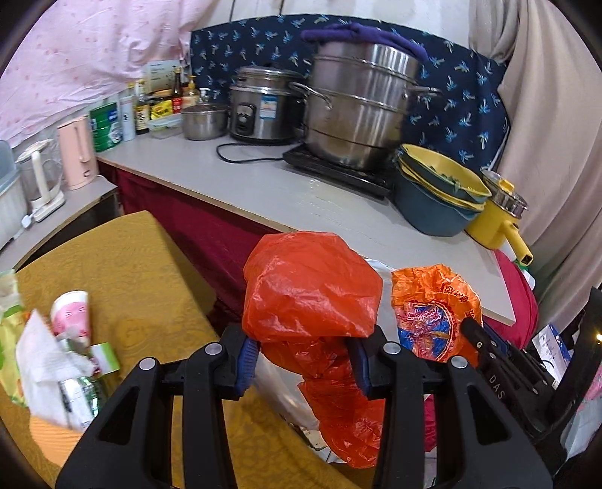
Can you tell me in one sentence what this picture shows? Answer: A black gripper holds a crumpled red-orange plastic bag in a home kitchen area, with a counter of pots and bottles behind it and a yellow-brown covered table with some litter on the left.
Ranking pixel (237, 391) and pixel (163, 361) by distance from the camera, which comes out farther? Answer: Pixel (163, 361).
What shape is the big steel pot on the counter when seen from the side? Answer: Roughly cylindrical
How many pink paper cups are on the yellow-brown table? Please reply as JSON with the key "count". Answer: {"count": 1}
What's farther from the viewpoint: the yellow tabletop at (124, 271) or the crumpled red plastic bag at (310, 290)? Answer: The yellow tabletop.
